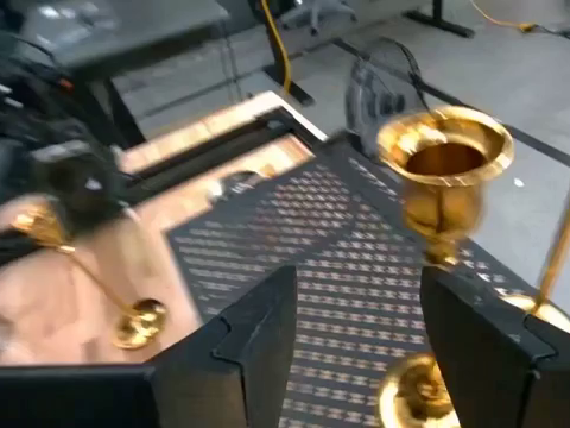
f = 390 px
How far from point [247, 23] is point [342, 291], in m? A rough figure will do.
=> 3.89 metres
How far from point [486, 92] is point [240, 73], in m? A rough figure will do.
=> 1.84 metres
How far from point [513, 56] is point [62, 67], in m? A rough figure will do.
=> 2.56 metres
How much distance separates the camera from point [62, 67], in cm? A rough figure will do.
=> 84 centimetres
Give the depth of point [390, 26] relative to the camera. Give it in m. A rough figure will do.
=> 3.13 metres
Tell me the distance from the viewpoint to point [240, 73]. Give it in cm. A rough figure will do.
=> 308 centimetres
